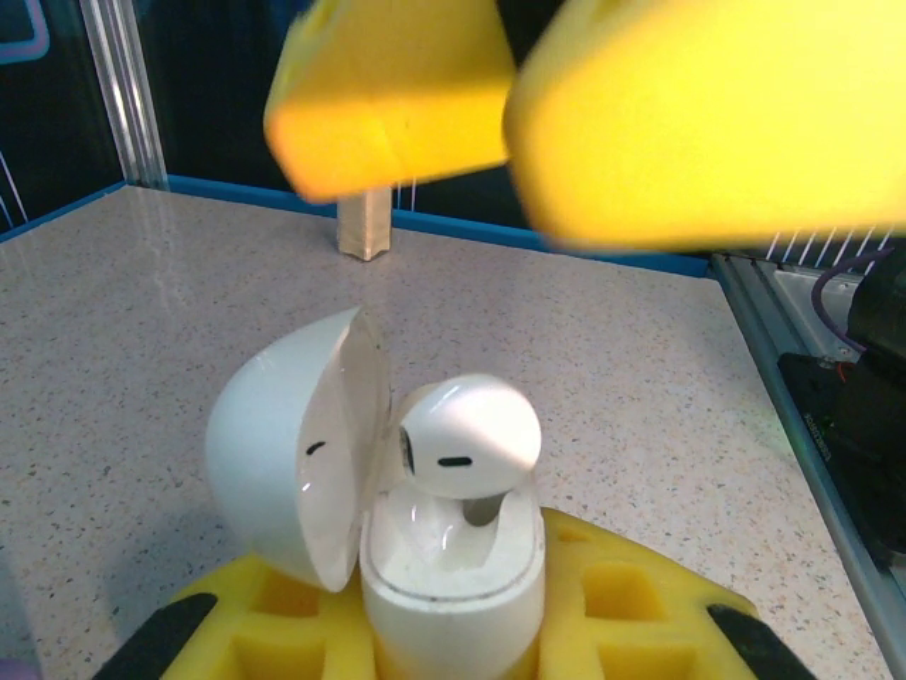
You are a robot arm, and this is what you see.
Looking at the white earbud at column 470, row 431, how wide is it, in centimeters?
1.5 centimeters.
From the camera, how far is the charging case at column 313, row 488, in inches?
2.1 inches.
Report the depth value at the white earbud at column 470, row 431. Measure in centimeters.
6.0 centimeters.
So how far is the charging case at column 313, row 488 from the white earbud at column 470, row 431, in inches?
0.7 inches.
